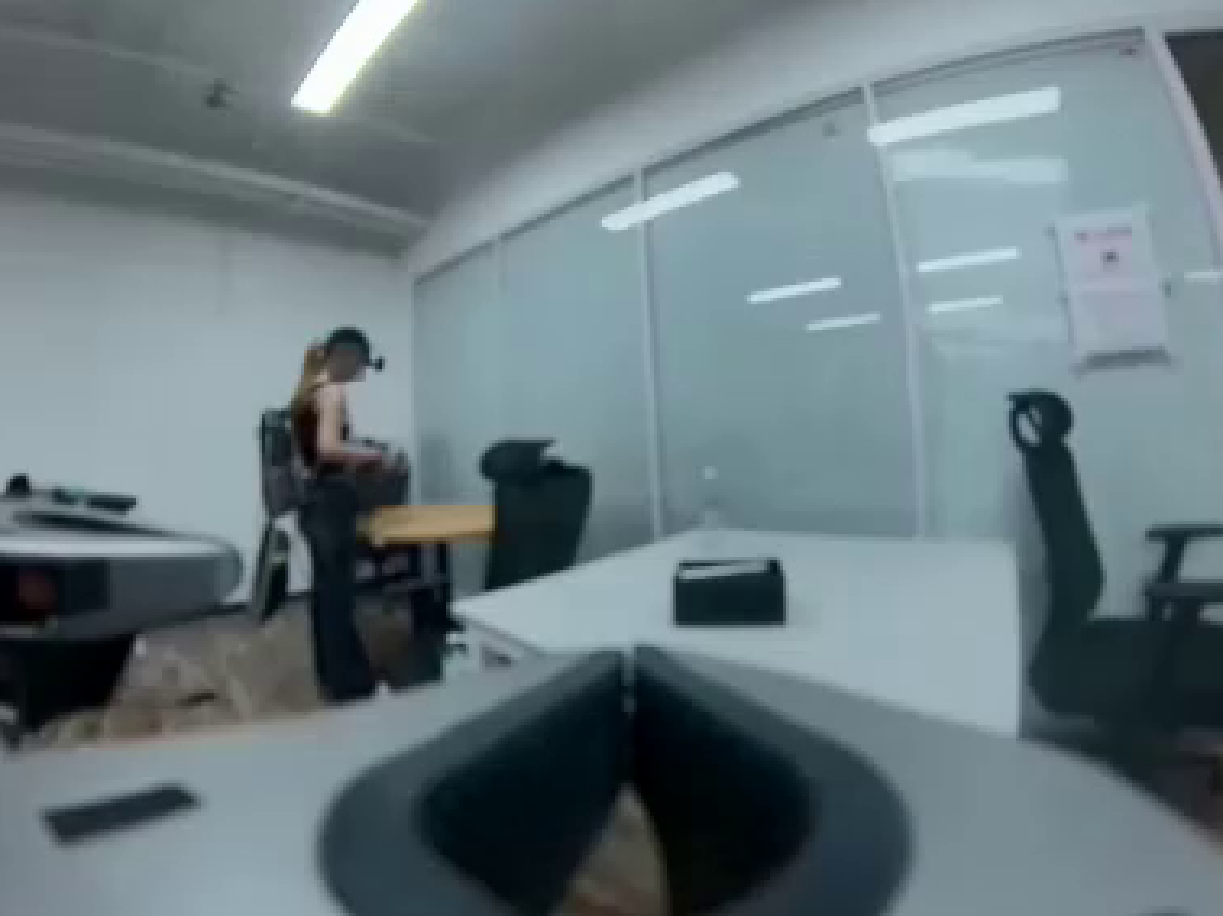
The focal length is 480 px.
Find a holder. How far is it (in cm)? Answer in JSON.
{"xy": [729, 590], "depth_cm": 81.0}
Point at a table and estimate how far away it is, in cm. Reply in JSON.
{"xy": [907, 610], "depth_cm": 78.0}
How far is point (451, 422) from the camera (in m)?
3.259
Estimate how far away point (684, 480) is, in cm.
208.9
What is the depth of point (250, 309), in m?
2.902
